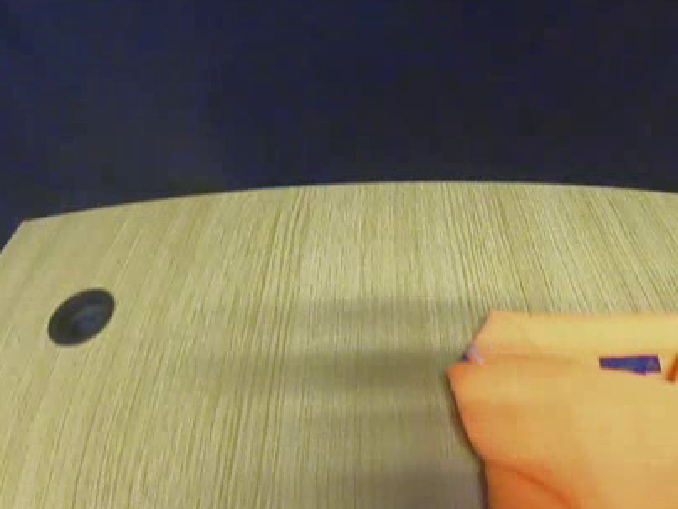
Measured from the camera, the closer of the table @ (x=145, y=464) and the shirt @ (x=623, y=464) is the shirt.
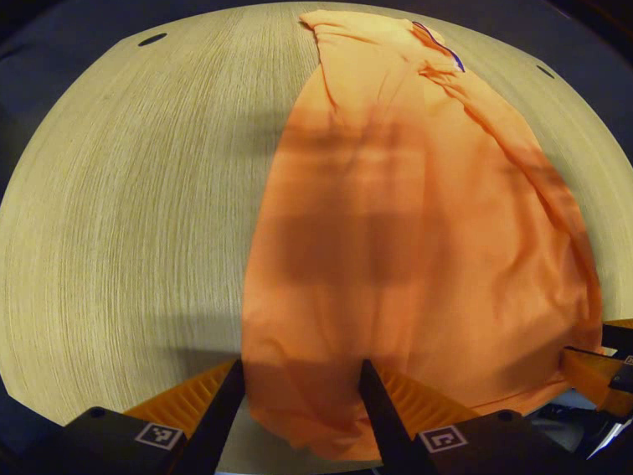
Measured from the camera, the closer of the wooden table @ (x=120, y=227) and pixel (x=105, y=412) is pixel (x=105, y=412).
